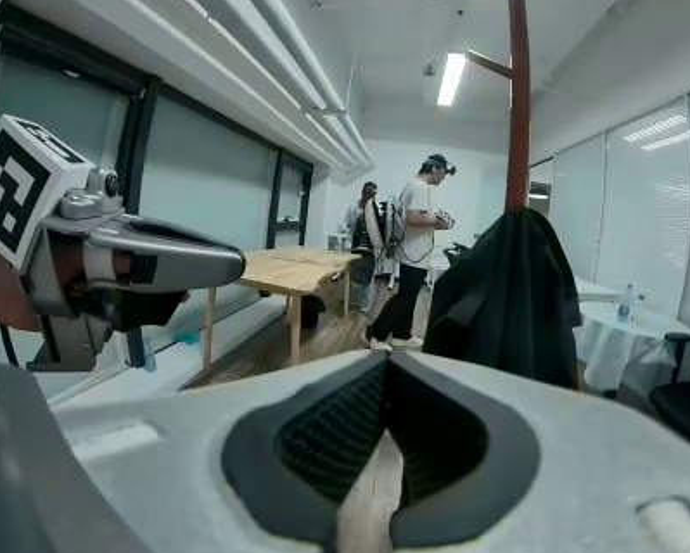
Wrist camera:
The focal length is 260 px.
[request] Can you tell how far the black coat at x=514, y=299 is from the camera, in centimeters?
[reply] Maybe 29.4 cm.
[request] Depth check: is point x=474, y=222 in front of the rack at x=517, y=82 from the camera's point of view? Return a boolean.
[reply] false
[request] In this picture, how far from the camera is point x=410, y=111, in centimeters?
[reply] Around 398.9 cm.
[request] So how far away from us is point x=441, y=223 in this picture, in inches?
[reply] I'd say 80.2 in.
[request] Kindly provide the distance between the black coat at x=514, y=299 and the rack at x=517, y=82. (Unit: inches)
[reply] Roughly 14.3 in.
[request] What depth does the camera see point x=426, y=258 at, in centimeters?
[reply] Depth: 213.7 cm.
